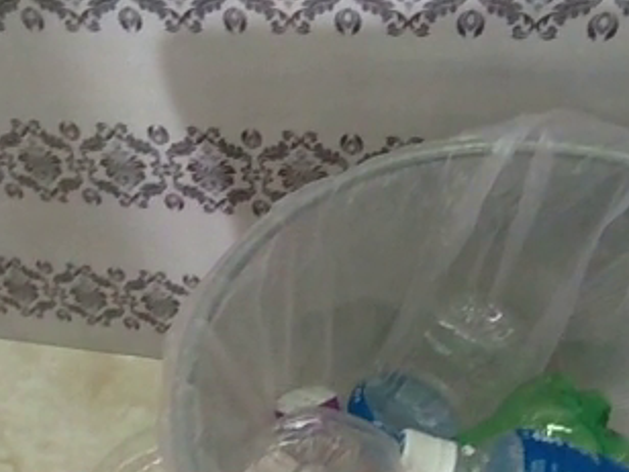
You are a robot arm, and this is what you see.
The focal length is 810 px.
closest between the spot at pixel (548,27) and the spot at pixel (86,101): The spot at pixel (548,27)
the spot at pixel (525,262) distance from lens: 41.3cm
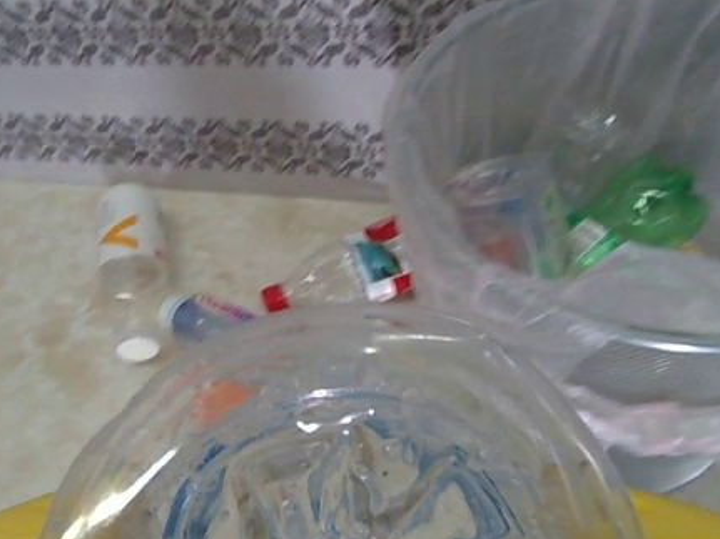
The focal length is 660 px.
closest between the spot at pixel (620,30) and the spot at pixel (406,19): The spot at pixel (620,30)
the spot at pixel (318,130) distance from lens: 63.0cm
